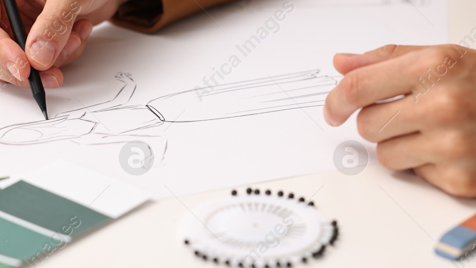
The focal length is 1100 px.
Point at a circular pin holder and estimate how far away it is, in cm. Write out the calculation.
Position in the image: (258, 231)
Opposite edges: (179, 229), (338, 231)
Apparent size = √((338 - 179)² + (231 - 229)²) = 159 px
True size ≈ 6.8 cm
Distance = focal length · true size / apparent size = 1100 · 6.8 / 159 = 47.0 cm
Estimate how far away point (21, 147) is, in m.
0.53
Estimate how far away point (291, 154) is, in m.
0.53
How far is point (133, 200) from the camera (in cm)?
48.9
